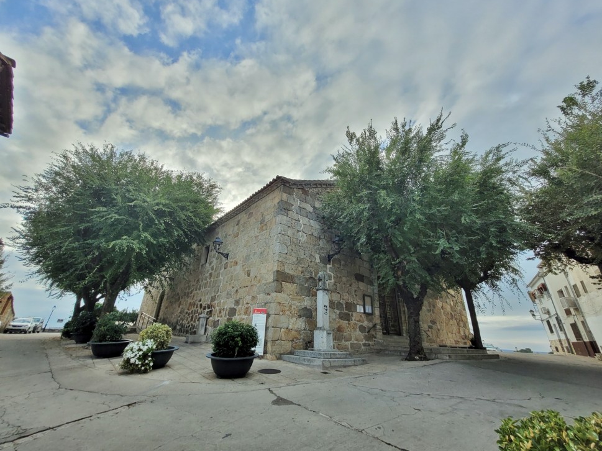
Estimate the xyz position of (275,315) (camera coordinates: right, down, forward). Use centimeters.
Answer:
(-70, 245, 696)

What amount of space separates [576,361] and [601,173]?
10315 millimetres

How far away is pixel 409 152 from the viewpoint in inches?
273

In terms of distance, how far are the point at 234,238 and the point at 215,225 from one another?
7.73ft

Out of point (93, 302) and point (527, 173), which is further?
point (93, 302)

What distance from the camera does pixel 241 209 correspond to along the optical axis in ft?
33.3

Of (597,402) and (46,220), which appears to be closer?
(597,402)

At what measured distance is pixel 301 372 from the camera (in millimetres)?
5317

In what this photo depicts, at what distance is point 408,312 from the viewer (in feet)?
25.4

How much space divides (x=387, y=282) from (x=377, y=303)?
1.48m

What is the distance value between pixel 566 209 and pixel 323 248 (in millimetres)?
6269

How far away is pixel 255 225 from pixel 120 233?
14.8ft

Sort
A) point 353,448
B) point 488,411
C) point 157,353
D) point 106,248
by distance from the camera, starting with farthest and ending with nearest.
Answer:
1. point 106,248
2. point 157,353
3. point 488,411
4. point 353,448

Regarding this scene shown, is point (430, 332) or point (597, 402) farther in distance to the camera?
point (430, 332)

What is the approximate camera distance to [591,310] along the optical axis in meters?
16.8

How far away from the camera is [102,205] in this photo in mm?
8974

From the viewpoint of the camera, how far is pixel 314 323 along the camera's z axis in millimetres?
7632

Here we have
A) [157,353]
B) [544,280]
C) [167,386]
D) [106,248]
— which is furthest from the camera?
[544,280]

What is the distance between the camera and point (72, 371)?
17.1ft

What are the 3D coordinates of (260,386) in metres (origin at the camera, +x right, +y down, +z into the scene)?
(-0.65, 2.60, 4.12)

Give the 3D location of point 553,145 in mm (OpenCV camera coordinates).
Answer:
(6363, -2028, 6408)

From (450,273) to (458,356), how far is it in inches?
118

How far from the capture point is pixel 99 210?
319 inches
